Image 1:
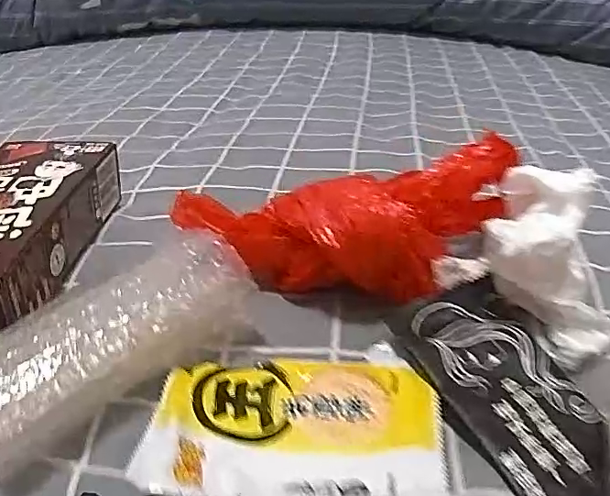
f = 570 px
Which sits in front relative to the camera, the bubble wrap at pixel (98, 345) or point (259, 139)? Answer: bubble wrap at pixel (98, 345)
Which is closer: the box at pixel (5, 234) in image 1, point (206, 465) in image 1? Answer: point (206, 465) in image 1
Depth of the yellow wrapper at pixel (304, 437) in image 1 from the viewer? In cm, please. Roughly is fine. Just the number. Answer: 20
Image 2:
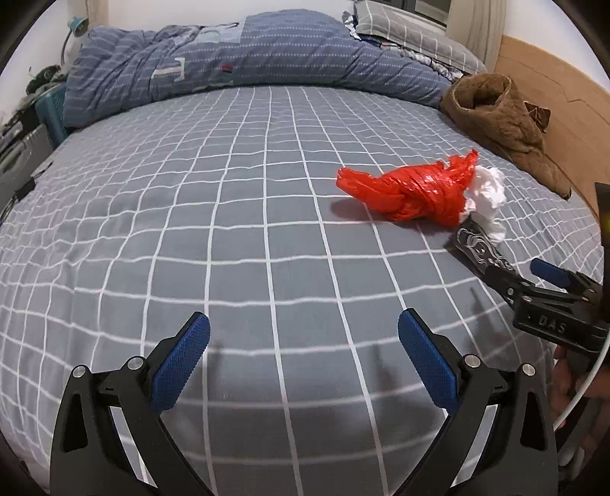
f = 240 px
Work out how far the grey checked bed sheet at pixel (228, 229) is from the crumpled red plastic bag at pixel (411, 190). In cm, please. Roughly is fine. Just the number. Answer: 17
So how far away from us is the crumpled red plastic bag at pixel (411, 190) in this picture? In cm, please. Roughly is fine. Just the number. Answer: 19
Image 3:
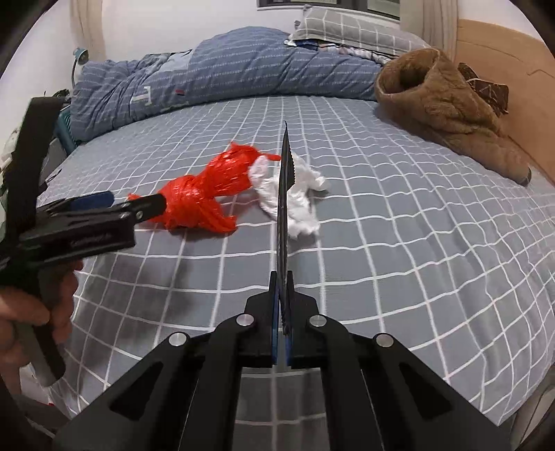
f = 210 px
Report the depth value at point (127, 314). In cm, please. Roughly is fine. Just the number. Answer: 15
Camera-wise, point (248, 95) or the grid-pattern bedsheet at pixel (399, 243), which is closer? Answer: grid-pattern bedsheet at pixel (399, 243)
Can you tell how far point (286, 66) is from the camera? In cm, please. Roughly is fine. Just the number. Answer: 59
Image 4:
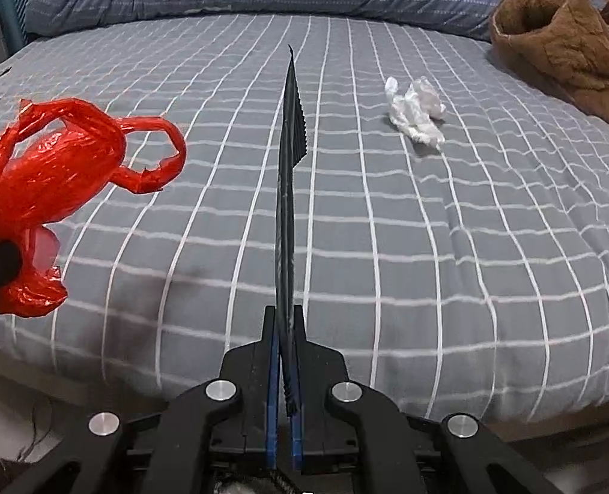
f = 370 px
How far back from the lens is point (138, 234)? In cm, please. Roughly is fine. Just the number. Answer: 28
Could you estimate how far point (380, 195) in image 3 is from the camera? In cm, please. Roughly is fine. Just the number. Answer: 26
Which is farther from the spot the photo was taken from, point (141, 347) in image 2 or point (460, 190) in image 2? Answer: point (460, 190) in image 2
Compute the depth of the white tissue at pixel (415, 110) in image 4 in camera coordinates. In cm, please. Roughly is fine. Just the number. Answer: 39
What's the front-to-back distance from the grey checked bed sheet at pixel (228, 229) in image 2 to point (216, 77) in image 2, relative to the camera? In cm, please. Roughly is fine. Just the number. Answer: 35
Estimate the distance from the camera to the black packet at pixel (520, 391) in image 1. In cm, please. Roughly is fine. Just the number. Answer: 22
